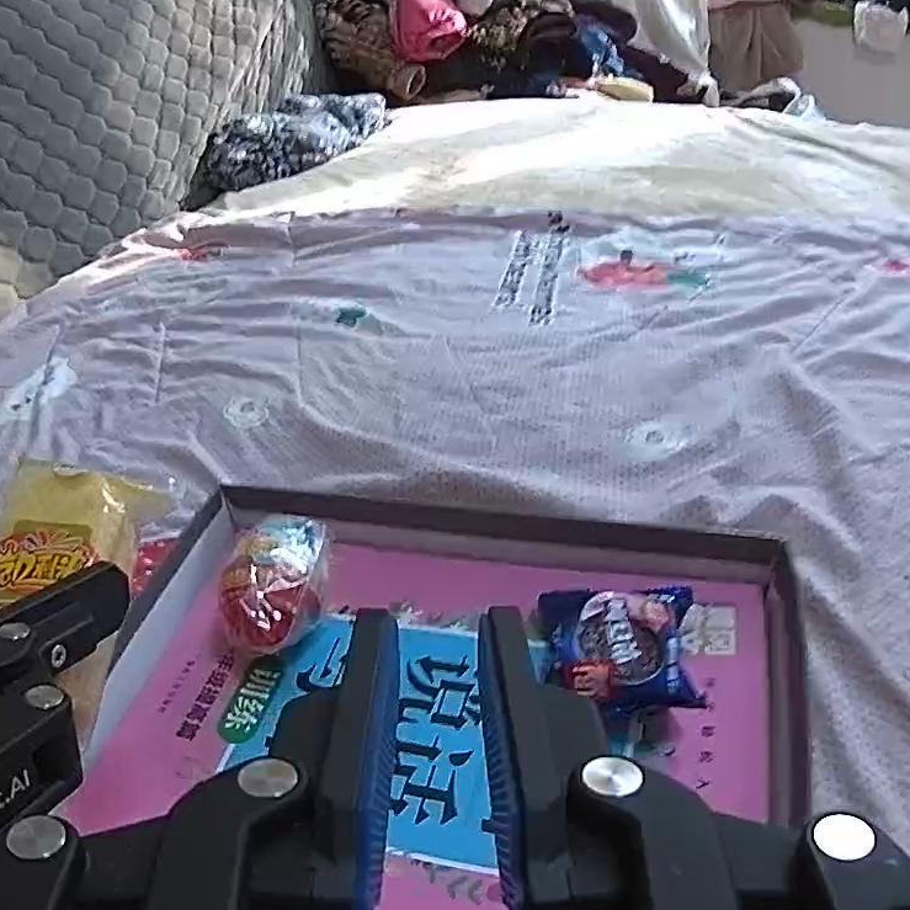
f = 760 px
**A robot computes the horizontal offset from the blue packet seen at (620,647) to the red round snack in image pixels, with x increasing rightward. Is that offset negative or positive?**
negative

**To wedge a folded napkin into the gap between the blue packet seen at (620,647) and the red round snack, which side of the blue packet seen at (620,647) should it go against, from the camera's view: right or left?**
left

